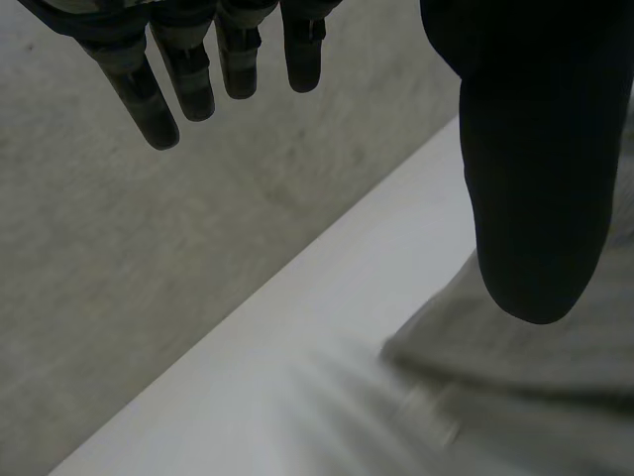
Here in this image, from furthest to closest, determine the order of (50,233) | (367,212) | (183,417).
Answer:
(367,212), (50,233), (183,417)

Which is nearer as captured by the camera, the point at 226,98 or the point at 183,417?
the point at 183,417

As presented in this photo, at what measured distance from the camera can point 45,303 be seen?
0.56m

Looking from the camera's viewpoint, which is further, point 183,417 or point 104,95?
point 104,95

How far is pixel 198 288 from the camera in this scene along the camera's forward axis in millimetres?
648

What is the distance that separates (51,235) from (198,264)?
8.42 inches

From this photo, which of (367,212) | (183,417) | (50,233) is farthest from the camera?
(367,212)

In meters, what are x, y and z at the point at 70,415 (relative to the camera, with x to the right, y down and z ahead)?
(-0.371, 0.261, 0.578)

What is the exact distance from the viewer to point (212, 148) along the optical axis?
65.1 centimetres

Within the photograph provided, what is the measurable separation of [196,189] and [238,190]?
0.227 ft

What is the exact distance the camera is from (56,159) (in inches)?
22.13

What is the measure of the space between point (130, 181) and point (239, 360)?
325 millimetres

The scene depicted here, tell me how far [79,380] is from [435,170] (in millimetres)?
663

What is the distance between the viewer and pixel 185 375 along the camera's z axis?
22.59 inches

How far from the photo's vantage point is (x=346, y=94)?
0.75 meters

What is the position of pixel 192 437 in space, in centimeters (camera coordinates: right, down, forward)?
(-13.9, 21.7, 42.7)

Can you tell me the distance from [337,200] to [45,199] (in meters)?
0.47

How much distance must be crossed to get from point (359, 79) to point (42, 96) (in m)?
0.53

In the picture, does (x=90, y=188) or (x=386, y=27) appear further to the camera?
(x=386, y=27)

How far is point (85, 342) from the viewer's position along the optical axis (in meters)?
0.58

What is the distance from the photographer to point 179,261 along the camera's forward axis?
0.64 meters

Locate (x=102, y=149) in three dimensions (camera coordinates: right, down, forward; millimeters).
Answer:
(-327, -140, 586)

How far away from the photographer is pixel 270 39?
68.5cm
